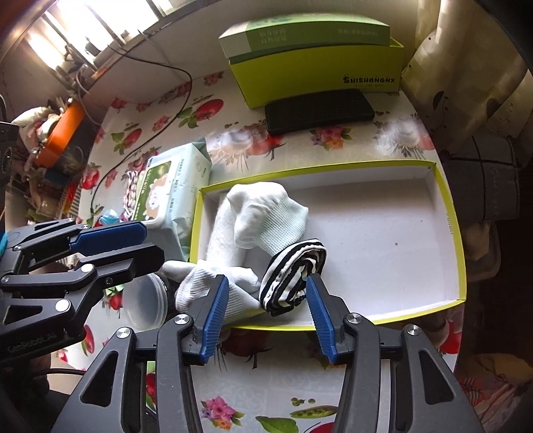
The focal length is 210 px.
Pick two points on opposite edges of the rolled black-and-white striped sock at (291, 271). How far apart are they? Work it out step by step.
Real size ≈ 7.8 cm
Endpoints: (266, 311), (313, 238)
Size in pixels = √((313 − 266)² + (311 − 238)²) = 87 px
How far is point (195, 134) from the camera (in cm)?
33.4
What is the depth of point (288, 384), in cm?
16.8
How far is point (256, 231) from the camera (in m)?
0.189
